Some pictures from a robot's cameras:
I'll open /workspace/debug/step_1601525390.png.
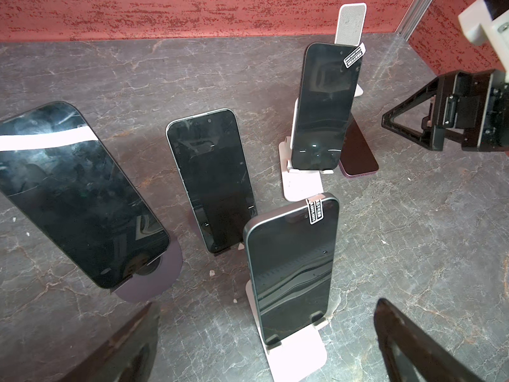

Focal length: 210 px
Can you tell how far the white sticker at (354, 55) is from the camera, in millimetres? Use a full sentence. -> The photo places the white sticker at (354, 55) at a depth of 244mm.
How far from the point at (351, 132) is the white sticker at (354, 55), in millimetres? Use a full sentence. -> As the crow flies, the white sticker at (354, 55) to the point at (351, 132) is 179mm.
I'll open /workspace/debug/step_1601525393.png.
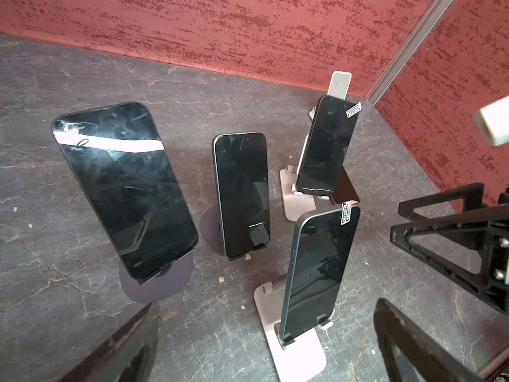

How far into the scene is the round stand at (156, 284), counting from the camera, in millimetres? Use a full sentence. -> From the viewpoint of this photo, the round stand at (156, 284) is 270mm away.
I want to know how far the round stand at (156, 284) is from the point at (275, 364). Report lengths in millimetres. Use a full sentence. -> A straight line from the round stand at (156, 284) to the point at (275, 364) would be 167mm long.
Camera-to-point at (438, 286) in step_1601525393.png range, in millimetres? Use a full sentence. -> As far as I can tell, the point at (438, 286) in step_1601525393.png is 391mm from the camera.
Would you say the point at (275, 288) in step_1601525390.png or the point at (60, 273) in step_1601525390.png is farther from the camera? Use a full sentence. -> Comparing the point at (275, 288) in step_1601525390.png with the point at (60, 273) in step_1601525390.png, the object at greater depth is the point at (60, 273) in step_1601525390.png.
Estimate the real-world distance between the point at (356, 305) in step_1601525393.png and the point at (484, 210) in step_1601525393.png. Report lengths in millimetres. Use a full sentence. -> The distance separating the point at (356, 305) in step_1601525393.png and the point at (484, 210) in step_1601525393.png is roughly 241mm.
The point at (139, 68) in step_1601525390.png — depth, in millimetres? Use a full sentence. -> Along the camera's viewing axis, the point at (139, 68) in step_1601525390.png is 442mm out.
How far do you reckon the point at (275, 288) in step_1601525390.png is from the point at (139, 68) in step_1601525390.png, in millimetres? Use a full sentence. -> The point at (275, 288) in step_1601525390.png and the point at (139, 68) in step_1601525390.png are 475mm apart.
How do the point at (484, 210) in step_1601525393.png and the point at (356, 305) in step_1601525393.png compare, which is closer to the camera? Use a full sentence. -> Between the point at (484, 210) in step_1601525393.png and the point at (356, 305) in step_1601525393.png, the lens is nearest to the point at (484, 210) in step_1601525393.png.
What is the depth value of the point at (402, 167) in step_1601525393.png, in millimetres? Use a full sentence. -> Measured from the camera, the point at (402, 167) in step_1601525393.png is 588mm away.
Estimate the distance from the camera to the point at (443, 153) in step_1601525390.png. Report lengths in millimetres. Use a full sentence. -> The photo places the point at (443, 153) in step_1601525390.png at a depth of 413mm.
